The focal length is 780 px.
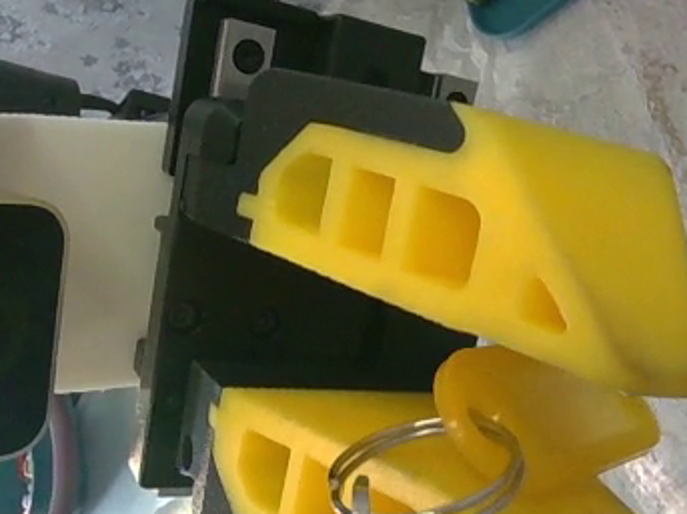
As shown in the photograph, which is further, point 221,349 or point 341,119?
point 221,349

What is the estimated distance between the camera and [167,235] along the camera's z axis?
0.463 ft

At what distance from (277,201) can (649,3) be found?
410 millimetres

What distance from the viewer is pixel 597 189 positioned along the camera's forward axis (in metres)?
0.09

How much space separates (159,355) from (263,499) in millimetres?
38

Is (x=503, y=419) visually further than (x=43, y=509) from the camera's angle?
No

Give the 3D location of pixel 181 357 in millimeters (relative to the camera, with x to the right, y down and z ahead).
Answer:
(-29, 18, 142)

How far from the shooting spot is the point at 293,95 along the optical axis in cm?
11.5

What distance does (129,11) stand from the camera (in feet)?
2.25

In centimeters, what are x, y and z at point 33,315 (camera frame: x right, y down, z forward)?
(-5.2, 1.0, 13.0)

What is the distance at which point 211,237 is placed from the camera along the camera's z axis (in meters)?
0.14

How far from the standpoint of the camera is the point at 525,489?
0.10 m

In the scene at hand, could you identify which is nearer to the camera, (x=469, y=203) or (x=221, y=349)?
(x=469, y=203)

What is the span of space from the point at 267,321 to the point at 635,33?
0.39 m

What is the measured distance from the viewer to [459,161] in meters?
0.09

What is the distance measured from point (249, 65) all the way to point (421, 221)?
0.07 meters

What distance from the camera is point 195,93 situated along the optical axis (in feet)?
0.48

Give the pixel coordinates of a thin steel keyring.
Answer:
(427, 473)
